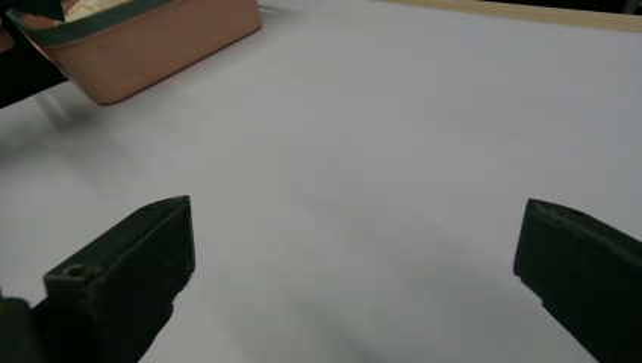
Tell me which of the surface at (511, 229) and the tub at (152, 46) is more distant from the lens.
the tub at (152, 46)

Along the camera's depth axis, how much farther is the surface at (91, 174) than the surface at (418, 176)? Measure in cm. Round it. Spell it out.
seven centimetres

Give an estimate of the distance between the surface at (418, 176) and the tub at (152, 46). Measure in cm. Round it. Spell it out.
thirty-three centimetres

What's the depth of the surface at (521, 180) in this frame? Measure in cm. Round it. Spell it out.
twenty centimetres

